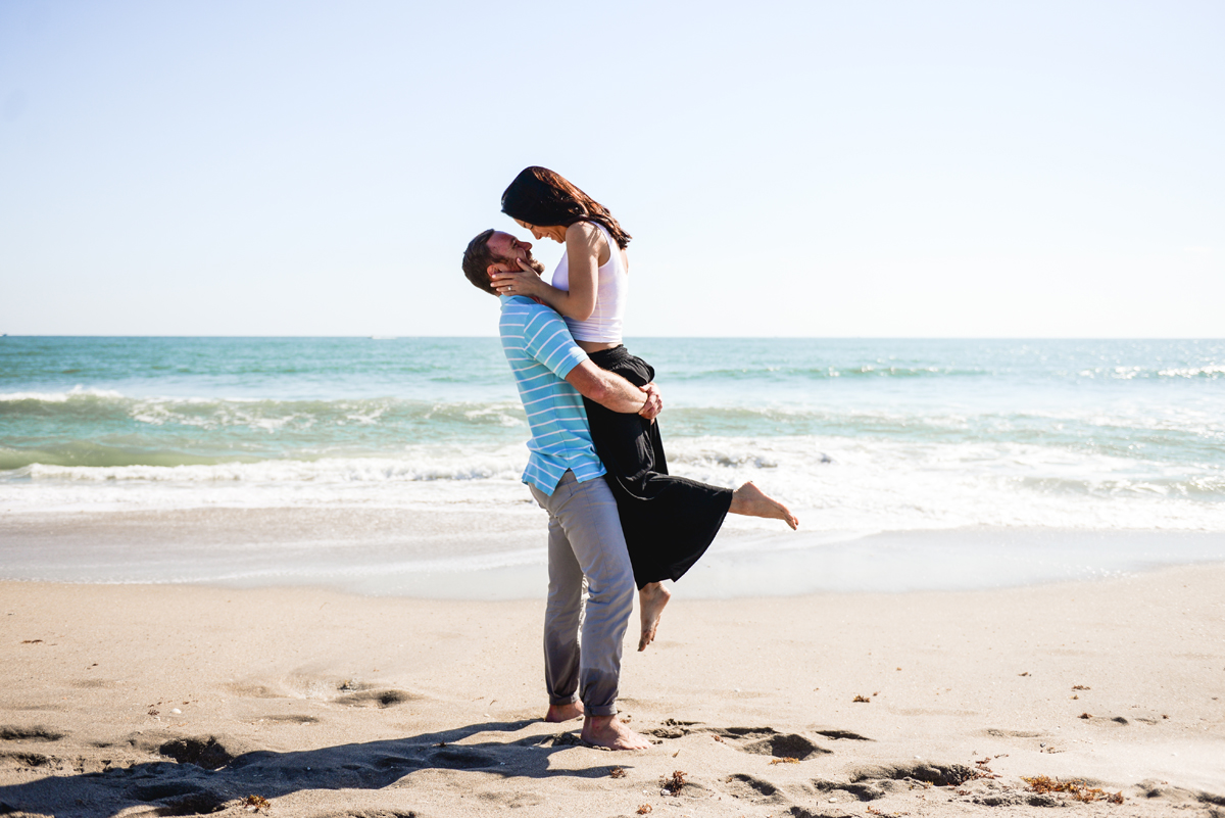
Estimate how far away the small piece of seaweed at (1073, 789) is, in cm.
232.4
